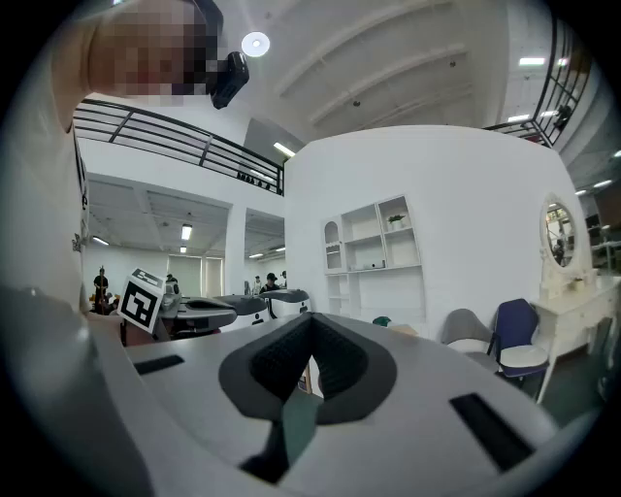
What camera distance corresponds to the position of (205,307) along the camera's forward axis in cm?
23.7

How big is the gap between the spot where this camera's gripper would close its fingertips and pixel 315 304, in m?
2.070

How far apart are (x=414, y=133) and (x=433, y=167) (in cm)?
54.1

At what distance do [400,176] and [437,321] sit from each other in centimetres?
152.4

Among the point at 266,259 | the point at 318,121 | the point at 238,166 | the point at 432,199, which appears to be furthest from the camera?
the point at 266,259

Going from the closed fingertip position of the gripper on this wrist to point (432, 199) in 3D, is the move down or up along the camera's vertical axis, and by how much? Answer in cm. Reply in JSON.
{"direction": "up", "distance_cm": 47.3}

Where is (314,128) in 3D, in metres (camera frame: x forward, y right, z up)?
(4.433, 0.052, 4.056)

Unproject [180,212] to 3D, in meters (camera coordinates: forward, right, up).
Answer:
(2.456, -2.825, 0.650)

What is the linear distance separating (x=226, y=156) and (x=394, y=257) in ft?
10.210

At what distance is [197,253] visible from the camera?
5.075 meters

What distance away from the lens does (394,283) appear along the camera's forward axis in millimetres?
1363

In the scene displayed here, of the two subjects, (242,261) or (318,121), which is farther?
(318,121)

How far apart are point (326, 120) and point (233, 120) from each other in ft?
10.204

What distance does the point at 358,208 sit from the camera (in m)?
1.467

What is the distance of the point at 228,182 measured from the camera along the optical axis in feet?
6.653

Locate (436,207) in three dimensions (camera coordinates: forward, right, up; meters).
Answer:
(1.136, 1.173, 0.337)

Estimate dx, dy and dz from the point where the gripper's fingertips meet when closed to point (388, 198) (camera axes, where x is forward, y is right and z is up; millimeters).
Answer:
(1161, 720, 471)

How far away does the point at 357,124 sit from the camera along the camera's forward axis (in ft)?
13.731

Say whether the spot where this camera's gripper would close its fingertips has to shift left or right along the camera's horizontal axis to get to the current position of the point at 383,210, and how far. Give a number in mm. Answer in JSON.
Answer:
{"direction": "right", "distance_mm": 729}

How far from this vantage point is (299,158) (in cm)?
273.2

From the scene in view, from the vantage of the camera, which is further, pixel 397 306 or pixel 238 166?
pixel 238 166

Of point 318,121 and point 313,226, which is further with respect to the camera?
point 318,121

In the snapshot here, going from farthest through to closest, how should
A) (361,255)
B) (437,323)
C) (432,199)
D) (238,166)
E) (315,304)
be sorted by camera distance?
(238,166), (315,304), (361,255), (432,199), (437,323)

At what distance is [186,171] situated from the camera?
1549 millimetres

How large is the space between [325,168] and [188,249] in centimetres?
600.2

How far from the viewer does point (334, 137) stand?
7.068ft

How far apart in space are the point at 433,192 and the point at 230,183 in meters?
2.687
